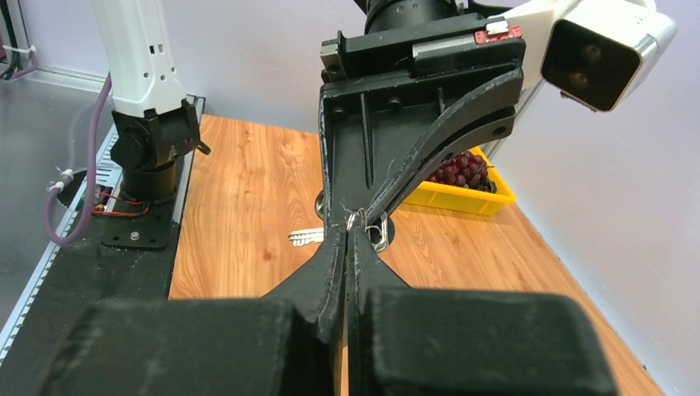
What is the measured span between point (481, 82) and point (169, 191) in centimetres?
44.4

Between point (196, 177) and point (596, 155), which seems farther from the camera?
point (596, 155)

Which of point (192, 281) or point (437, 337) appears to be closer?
point (437, 337)

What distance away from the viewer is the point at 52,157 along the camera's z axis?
49.2cm

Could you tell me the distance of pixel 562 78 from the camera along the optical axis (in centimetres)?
18.2

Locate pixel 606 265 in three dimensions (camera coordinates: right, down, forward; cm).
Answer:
(48.9, 13.0, 66.0)

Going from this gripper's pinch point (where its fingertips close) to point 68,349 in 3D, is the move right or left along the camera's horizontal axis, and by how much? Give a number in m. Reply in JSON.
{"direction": "left", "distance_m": 0.019}

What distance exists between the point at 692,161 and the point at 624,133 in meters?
0.120

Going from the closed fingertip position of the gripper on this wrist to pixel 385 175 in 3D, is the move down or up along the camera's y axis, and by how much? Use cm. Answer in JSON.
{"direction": "up", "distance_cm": 2.8}

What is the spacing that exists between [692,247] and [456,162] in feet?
1.262

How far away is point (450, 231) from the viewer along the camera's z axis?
2.206 ft

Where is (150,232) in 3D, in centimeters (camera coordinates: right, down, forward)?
(-24.9, 4.6, 44.8)

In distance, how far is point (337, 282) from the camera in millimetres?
92

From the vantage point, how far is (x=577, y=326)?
32mm

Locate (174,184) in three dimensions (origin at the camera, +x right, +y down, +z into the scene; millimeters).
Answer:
(-240, -16, 493)

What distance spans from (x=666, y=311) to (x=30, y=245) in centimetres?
89.9

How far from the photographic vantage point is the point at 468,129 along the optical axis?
0.184 m

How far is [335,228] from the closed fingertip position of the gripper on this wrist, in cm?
0.5

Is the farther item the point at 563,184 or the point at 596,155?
the point at 563,184

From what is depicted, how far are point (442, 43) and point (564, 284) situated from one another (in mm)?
665

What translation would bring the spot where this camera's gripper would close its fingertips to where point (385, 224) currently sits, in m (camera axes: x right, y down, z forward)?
(0.025, -0.004, 0.025)

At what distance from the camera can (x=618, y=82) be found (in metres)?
0.161

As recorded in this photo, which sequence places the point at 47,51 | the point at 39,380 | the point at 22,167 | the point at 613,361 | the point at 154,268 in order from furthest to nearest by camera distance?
the point at 47,51, the point at 613,361, the point at 22,167, the point at 154,268, the point at 39,380

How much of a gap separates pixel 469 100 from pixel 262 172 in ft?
1.651

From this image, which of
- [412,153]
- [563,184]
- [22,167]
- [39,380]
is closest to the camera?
[412,153]

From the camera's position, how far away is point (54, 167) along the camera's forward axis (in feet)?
1.575

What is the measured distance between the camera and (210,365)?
31mm
